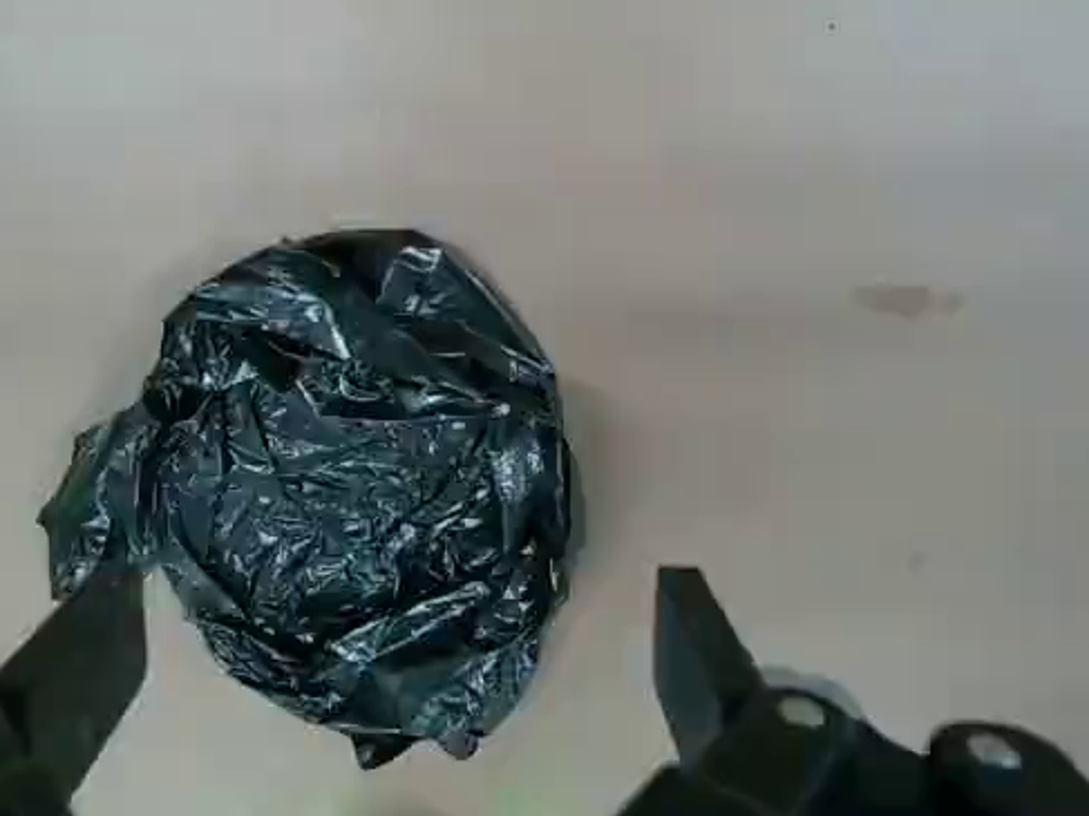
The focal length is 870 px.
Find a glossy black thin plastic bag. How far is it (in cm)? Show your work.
Position in the image: (341, 459)
Endpoints: (154, 366), (564, 595)
Size in the image = √((564 - 154)² + (595 - 366)²) = 470 px
Physical size ≈ 32.5 cm
Distance = focal length × physical size / size in the image = 870 × 32.5 / 470 = 60.2 cm
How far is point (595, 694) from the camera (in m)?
0.682
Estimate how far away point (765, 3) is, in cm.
56.2
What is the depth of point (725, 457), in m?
0.633
